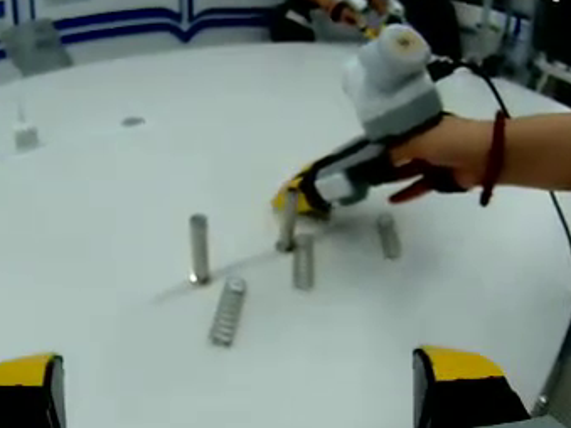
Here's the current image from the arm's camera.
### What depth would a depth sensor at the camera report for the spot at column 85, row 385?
17.7 centimeters

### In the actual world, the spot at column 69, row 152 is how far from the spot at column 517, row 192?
63.5 centimeters

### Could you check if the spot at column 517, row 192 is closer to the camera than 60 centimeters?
yes

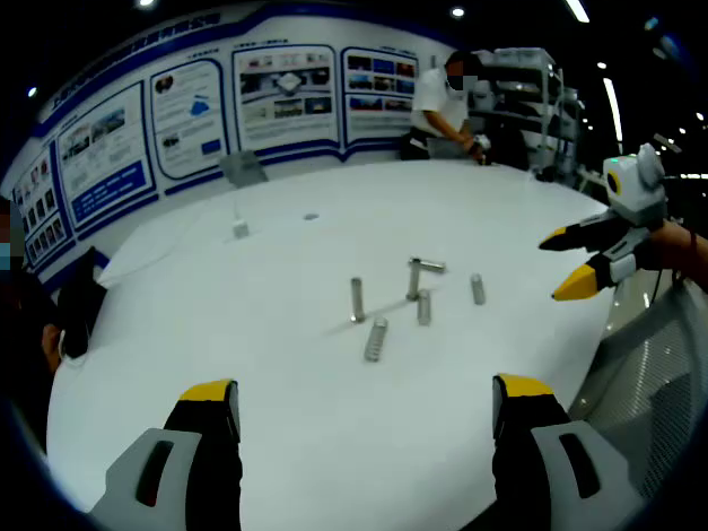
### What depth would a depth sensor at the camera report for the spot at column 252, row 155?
146.5 centimeters

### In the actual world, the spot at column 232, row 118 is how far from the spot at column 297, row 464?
227.3 centimeters

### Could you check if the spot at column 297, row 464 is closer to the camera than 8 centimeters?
no

